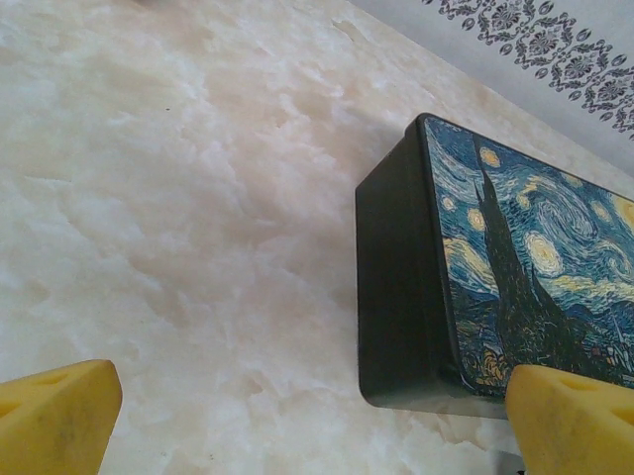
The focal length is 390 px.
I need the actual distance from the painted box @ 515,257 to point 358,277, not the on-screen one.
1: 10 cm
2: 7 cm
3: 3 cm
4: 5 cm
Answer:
1
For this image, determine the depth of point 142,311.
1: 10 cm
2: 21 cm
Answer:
2
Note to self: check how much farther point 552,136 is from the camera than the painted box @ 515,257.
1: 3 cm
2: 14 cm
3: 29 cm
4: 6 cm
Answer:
3
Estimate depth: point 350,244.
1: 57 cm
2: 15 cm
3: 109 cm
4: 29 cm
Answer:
4
